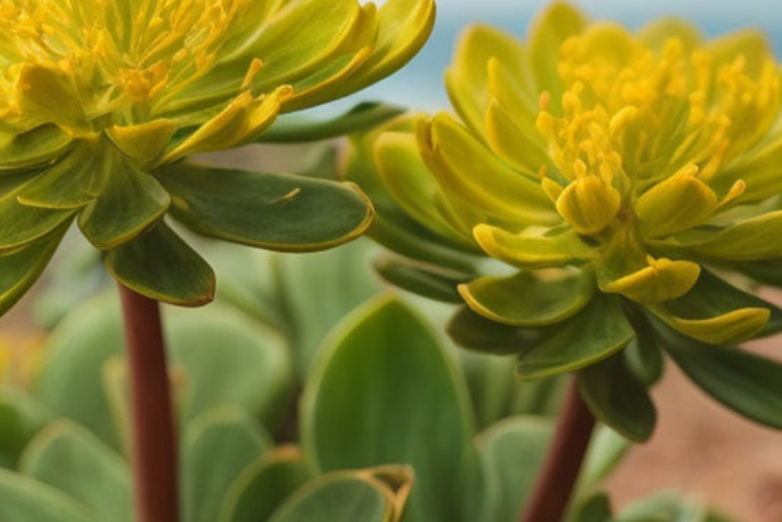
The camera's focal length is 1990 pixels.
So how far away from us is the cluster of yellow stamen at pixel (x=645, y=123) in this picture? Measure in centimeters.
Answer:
~19.0 cm
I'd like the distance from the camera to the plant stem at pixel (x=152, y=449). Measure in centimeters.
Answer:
~21.1 cm
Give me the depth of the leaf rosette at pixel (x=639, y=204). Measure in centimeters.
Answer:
~18.4 cm
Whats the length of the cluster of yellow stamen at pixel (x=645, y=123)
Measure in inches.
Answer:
~1.0 in
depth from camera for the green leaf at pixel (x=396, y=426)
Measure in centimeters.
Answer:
~22.4 cm
